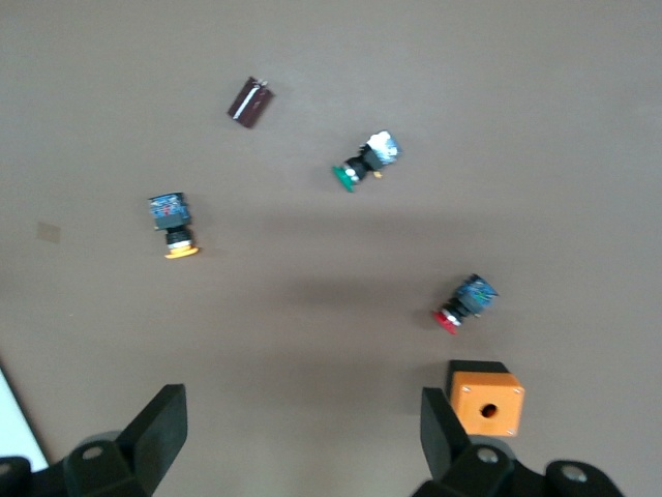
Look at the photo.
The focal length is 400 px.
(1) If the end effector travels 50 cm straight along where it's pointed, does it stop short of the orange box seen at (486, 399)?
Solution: no
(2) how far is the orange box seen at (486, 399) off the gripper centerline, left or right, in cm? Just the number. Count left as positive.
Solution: -20.4
